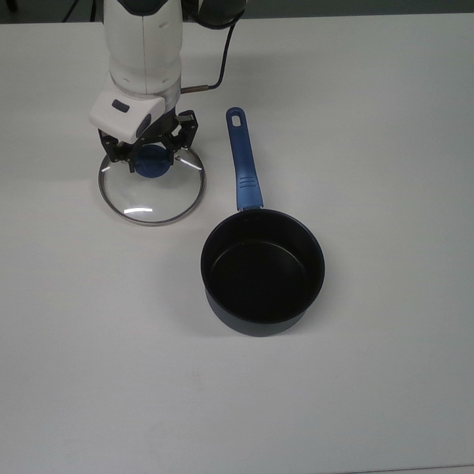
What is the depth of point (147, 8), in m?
0.598
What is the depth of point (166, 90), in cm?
70.7
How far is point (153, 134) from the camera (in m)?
0.790
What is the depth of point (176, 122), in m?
0.828
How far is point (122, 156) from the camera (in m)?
0.873
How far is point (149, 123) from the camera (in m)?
0.729
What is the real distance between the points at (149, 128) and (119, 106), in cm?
7.3
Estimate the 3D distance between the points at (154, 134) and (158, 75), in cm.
12.3
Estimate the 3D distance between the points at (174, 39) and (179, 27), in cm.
1.4
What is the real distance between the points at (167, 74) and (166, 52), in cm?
4.4
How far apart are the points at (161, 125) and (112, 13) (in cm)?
19.0
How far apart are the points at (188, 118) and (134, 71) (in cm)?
18.4
